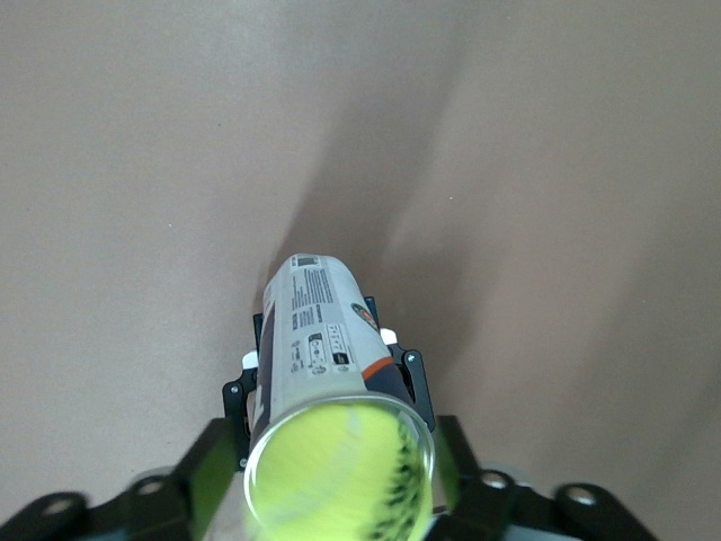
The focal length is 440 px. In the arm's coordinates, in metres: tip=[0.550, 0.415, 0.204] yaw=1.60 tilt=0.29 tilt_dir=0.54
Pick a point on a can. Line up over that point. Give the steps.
Can: pixel (323, 354)
Going straight down, the gripper lands at: (334, 431)
Error right in the picture ≈ -0.001 m
Error up in the picture ≈ 0.020 m
Picture right, in the arm's axes = (cos(yaw), sin(yaw)) = (cos(1.60), sin(1.60)) = (-0.029, 1.000)
Picture up, in the arm's axes = (-sin(yaw), cos(yaw)) = (-1.000, -0.029)
Move = error right · picture right + error up · picture up = -0.001 · (-0.029, 1.000) + 0.020 · (-1.000, -0.029) = (-0.020, -0.002) m
Target = tip + move = (0.550, 0.415) + (-0.020, -0.002) = (0.530, 0.413) m
Length of the move = √((-0.020)² + (-0.002)²) = 0.02010 m
Lined up before moving (within 0.02 m)? 0.02010 ≥ 0.02, so no
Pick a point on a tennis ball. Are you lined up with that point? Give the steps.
Tennis ball: pixel (339, 473)
Going straight down, the gripper lands at: (334, 431)
Error right in the picture ≈ 0.000 m
Error up in the picture ≈ -0.002 m
Picture right, in the arm's axes = (cos(yaw), sin(yaw)) = (cos(1.60), sin(1.60)) = (-0.029, 1.000)
Picture up, in the arm's axes = (-sin(yaw), cos(yaw)) = (-1.000, -0.029)
Move = error right · picture right + error up · picture up = 0.000 · (-0.029, 1.000) + (-0.002) · (-1.000, -0.029) = (0.002, 0.000) m
Target = tip + move = (0.550, 0.415) + (0.002, 0.000) = (0.552, 0.415) m
Length of the move = √(0.002² + 0.000²) = 0.002 m
Lined up (within 0.02 m)? 0.002 < 0.02, so yes
